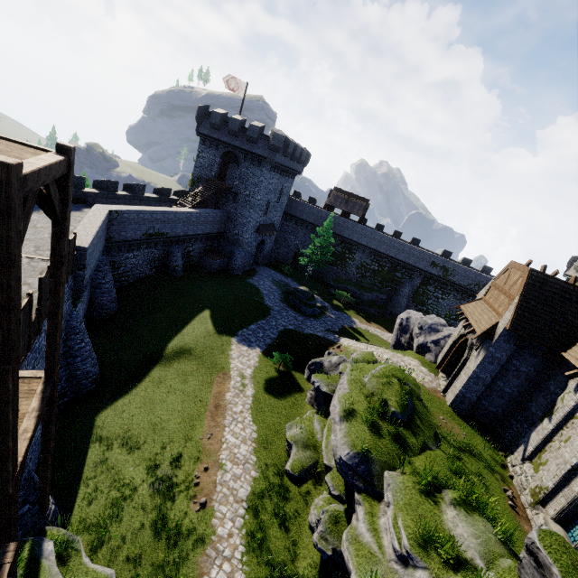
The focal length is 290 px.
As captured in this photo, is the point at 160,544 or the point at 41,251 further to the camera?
the point at 41,251

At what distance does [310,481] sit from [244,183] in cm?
3085

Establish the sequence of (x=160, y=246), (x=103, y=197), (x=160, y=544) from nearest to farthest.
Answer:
(x=160, y=544) → (x=103, y=197) → (x=160, y=246)

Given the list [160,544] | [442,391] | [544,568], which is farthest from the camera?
[442,391]

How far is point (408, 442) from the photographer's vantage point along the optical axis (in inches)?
503

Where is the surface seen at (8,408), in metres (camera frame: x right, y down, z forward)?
(-4.51, 1.93, 4.65)

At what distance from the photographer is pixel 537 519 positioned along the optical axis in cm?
1196

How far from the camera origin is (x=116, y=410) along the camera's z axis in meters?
16.7

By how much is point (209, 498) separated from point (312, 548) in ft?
15.4

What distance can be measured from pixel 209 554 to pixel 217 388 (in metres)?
9.01

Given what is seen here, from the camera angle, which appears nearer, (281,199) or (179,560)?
(179,560)

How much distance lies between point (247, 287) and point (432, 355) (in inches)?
793

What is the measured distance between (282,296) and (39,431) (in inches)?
983

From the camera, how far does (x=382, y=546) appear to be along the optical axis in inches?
374

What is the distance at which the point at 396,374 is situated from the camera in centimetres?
1594

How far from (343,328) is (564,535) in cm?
2282

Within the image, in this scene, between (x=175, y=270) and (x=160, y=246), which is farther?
(x=175, y=270)

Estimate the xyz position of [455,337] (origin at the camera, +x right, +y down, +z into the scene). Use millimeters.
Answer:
(12144, 3521, 21062)

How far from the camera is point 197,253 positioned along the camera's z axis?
34594 mm

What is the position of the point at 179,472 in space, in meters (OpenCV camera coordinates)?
(-5.20, 8.71, 13.70)

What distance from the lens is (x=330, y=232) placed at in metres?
38.4

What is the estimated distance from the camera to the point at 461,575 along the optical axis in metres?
8.13

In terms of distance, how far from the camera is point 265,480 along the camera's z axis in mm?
13781
